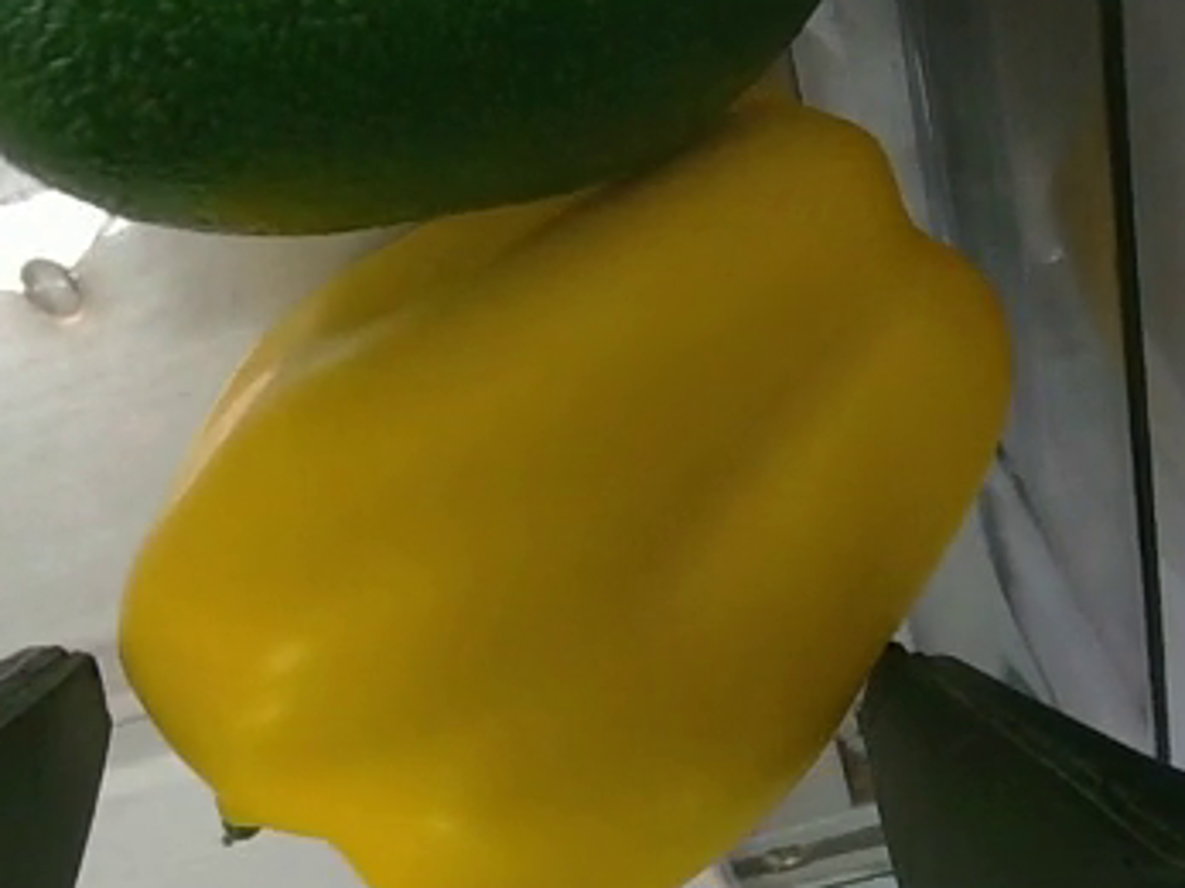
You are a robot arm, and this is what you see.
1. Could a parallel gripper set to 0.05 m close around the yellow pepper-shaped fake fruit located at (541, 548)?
no
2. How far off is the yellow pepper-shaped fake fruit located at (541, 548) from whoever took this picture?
0.111 m
